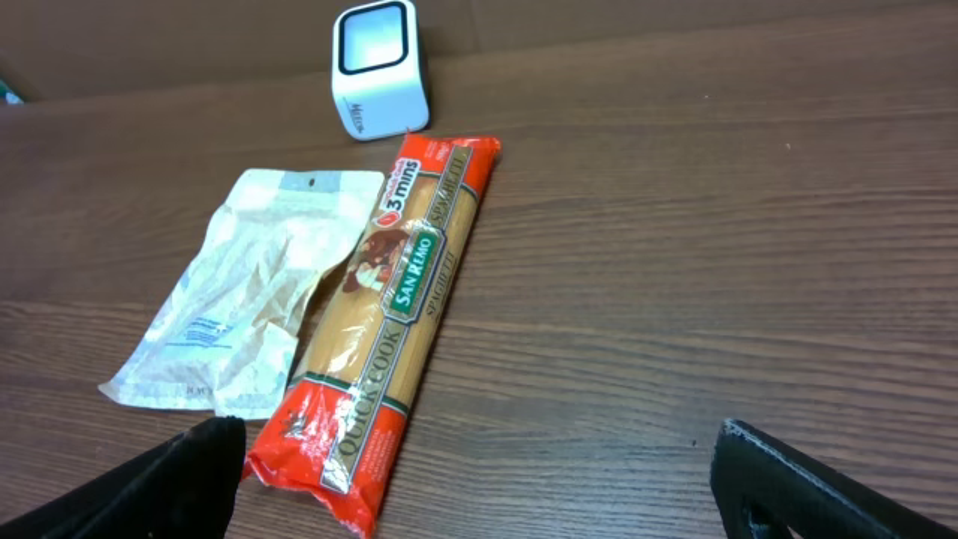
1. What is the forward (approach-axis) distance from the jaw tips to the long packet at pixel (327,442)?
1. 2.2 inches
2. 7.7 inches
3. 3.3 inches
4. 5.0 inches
4. 5.0 inches
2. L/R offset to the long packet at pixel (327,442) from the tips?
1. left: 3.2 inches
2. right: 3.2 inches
1. left: 3.2 inches
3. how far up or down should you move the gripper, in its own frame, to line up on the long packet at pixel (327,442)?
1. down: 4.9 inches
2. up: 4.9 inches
1. down: 4.9 inches
